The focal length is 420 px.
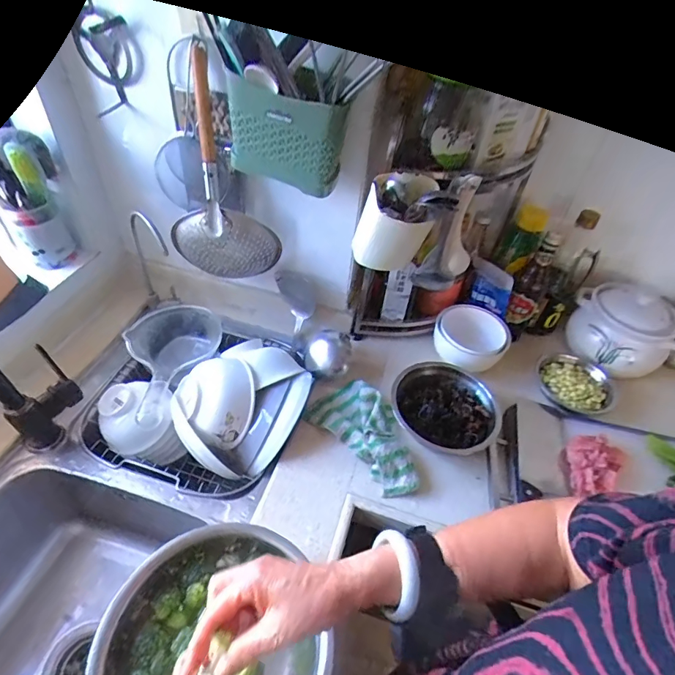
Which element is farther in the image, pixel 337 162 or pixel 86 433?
pixel 86 433

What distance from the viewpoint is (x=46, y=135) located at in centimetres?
64.8

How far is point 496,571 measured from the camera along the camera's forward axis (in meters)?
0.366

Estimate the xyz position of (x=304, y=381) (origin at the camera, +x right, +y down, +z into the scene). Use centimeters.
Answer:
(-5.4, 7.3, 69.5)

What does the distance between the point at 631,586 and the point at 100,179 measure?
916 millimetres

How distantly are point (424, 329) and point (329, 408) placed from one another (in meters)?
0.260

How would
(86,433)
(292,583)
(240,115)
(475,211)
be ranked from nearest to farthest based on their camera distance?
(292,583), (240,115), (86,433), (475,211)

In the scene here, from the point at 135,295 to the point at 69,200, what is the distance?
219 millimetres

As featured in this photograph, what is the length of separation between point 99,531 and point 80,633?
0.483 ft

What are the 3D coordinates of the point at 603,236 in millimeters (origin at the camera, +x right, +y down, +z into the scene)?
(470, -179, 742)

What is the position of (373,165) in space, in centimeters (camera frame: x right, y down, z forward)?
(5.2, -24.8, 60.3)

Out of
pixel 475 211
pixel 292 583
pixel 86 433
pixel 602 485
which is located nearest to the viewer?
pixel 292 583

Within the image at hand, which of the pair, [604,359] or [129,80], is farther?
[604,359]

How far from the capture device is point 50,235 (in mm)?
753

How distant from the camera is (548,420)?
71.8 cm

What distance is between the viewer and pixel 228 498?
2.062ft

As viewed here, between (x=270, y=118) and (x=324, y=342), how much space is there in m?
0.367

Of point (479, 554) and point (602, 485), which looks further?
point (602, 485)

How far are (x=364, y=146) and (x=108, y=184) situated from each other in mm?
507

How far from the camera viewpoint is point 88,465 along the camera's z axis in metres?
0.639

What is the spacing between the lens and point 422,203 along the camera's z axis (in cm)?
53.7

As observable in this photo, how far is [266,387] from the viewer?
65.8 cm

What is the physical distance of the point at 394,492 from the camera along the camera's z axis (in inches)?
24.12
